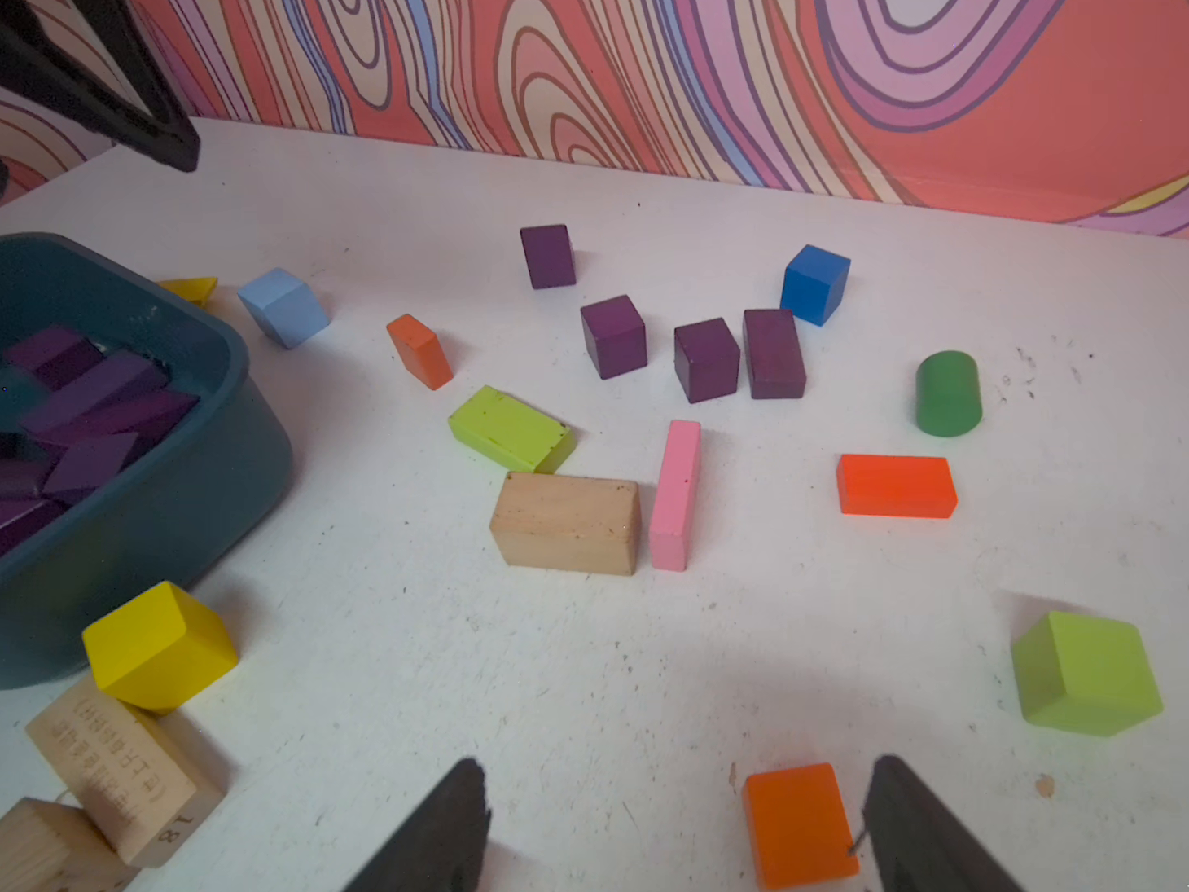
the orange block z distance from camera: 175 mm
width (the orange block): 32 mm
